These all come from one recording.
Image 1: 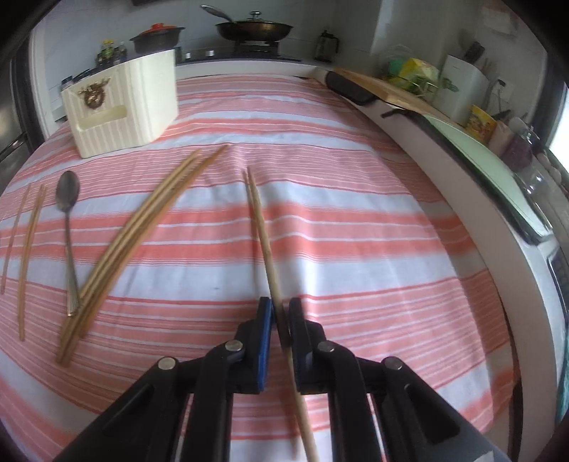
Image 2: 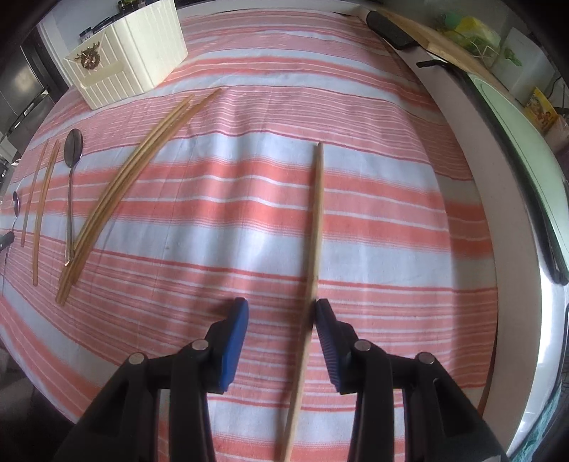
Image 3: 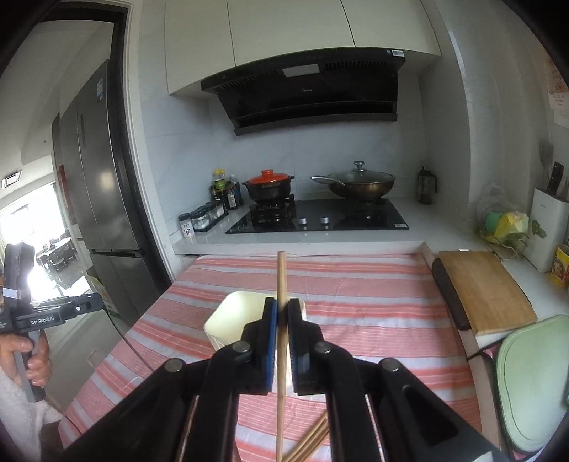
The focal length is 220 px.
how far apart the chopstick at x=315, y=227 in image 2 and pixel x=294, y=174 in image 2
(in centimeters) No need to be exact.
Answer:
4 centimetres
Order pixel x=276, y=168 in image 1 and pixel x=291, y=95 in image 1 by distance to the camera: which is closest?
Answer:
pixel x=276, y=168 in image 1
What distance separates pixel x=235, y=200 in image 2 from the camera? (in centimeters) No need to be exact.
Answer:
14 centimetres
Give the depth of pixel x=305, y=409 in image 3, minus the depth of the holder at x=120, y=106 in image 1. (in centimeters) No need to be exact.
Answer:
12 centimetres
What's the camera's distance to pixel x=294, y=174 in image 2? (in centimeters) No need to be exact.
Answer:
15 centimetres
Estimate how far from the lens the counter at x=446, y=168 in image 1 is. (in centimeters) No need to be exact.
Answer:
20 centimetres
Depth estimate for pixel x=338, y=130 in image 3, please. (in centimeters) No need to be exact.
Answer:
103 centimetres
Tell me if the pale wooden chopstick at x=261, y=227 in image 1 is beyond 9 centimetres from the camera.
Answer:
yes
